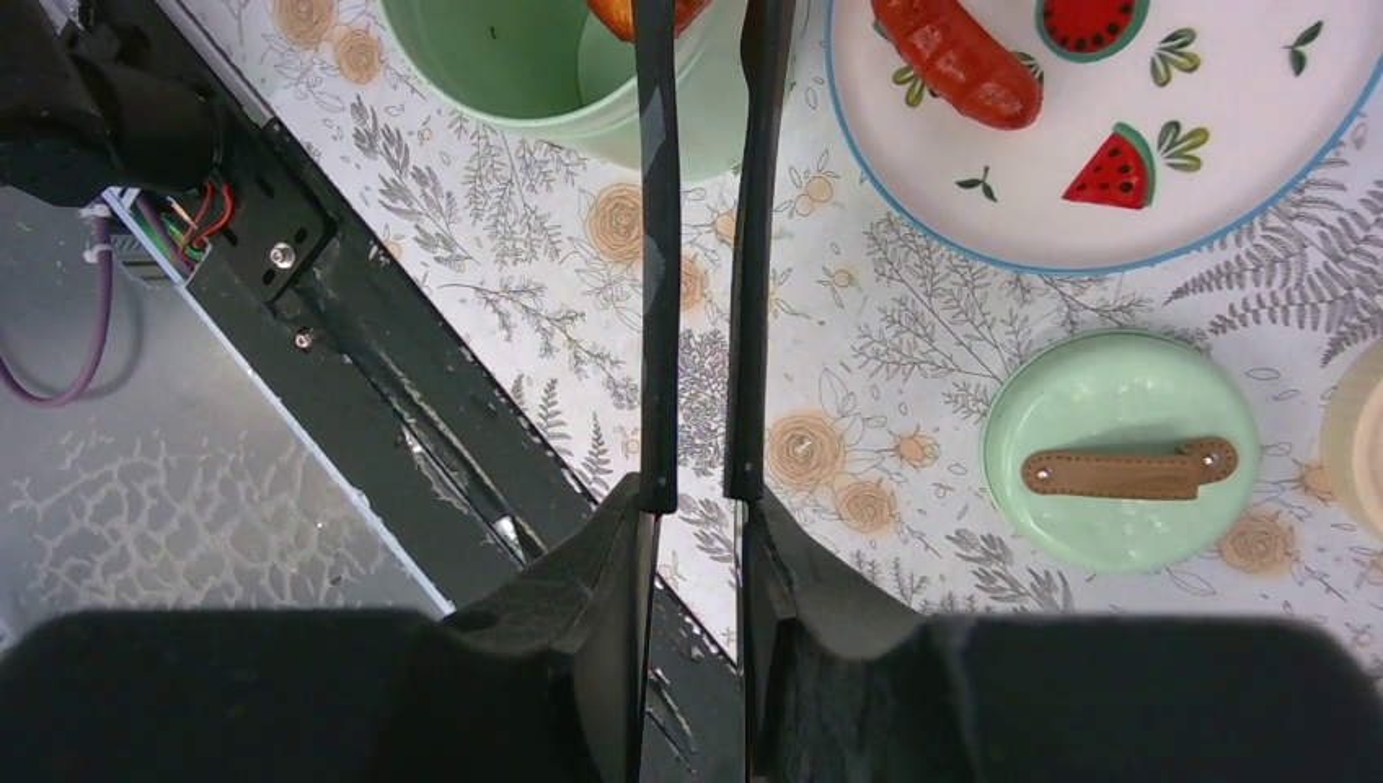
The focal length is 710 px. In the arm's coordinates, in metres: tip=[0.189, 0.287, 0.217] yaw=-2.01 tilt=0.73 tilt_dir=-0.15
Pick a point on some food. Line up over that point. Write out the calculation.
Food: pixel (963, 64)
Going straight down, the gripper lands at: (805, 362)
Gap right in the image: about 0.064 m
Gap up in the image: about 0.124 m
Image right, in the arm's axes = (cos(yaw), sin(yaw)) = (cos(-2.01), sin(-2.01)) = (-0.425, -0.905)
Image up, in the arm's axes = (-sin(yaw), cos(yaw)) = (0.905, -0.425)
Move = gap right * image right + gap up * image up = 0.064 * (-0.425, -0.905) + 0.124 * (0.905, -0.425) = (0.085, -0.111) m
New position = tip + move = (0.189, 0.287) + (0.085, -0.111) = (0.274, 0.176) m
Length of the move = sqrt(0.085^2 + (-0.111)^2) = 0.140 m
Lined up already (within 0.02 m)? 0.140 >= 0.02, so no
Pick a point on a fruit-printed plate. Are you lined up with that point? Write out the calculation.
Fruit-printed plate: pixel (1202, 93)
Going straight down, the gripper lands at: (805, 362)
Gap right in the image: about 0.158 m
Gap up in the image: about 0.114 m
Image right, in the arm's axes = (cos(yaw), sin(yaw)) = (cos(-2.01), sin(-2.01)) = (-0.425, -0.905)
Image up, in the arm's axes = (-sin(yaw), cos(yaw)) = (0.905, -0.425)
Move = gap right * image right + gap up * image up = 0.158 * (-0.425, -0.905) + 0.114 * (0.905, -0.425) = (0.036, -0.191) m
New position = tip + move = (0.189, 0.287) + (0.036, -0.191) = (0.225, 0.096) m
Length of the move = sqrt(0.036^2 + (-0.191)^2) = 0.194 m
Lined up (within 0.02 m)? 0.194 >= 0.02, so no
